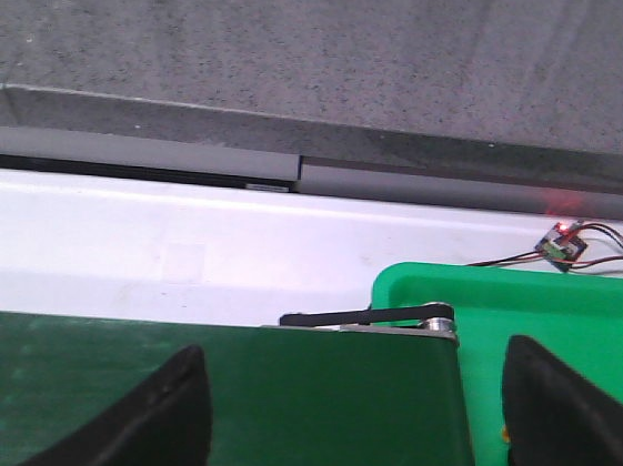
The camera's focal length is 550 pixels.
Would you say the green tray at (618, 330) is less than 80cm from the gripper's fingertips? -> yes
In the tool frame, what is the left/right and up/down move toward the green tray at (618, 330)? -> 22.1cm to the right, then 17.1cm down
